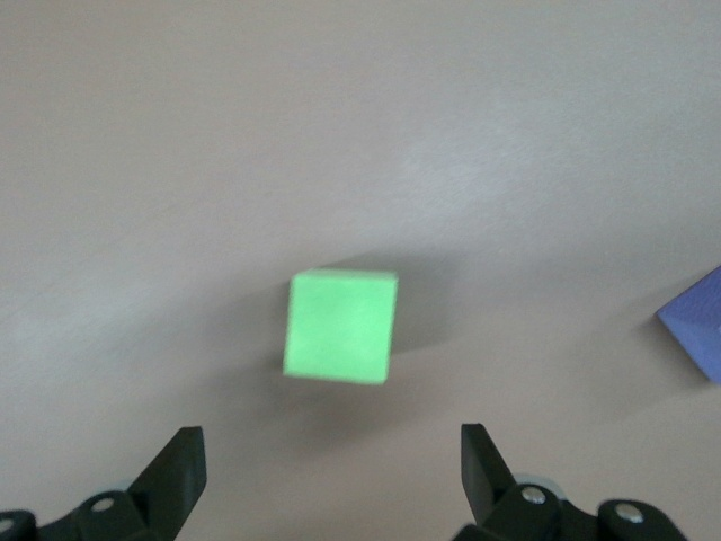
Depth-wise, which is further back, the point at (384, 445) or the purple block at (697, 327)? The point at (384, 445)
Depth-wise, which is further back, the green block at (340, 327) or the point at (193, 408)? The point at (193, 408)
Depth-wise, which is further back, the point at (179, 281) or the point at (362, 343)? The point at (179, 281)
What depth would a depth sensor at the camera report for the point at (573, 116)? Around 289 mm
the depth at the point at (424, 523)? Around 319 mm
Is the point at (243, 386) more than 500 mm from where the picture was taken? No
